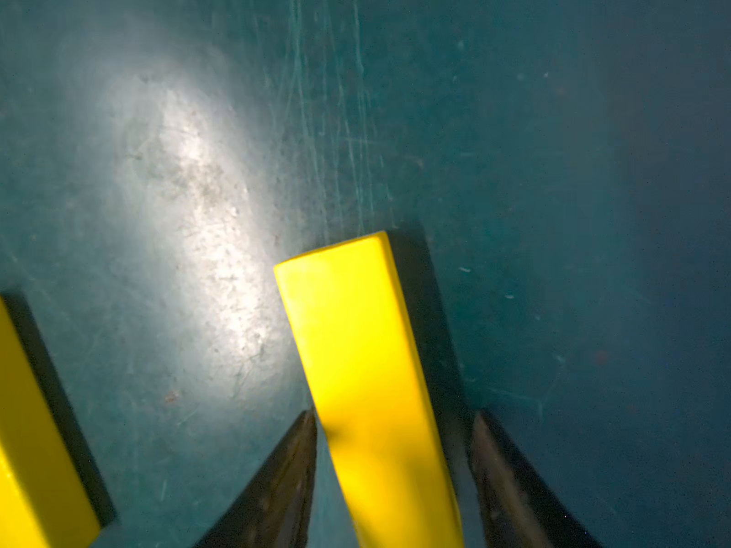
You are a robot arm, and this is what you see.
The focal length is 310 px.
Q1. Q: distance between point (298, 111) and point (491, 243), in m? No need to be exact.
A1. about 0.07 m

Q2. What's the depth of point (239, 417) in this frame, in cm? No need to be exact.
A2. about 11 cm

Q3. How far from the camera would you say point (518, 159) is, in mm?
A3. about 84 mm

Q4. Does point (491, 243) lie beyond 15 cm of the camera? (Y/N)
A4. N

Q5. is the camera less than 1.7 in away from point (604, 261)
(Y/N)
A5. N

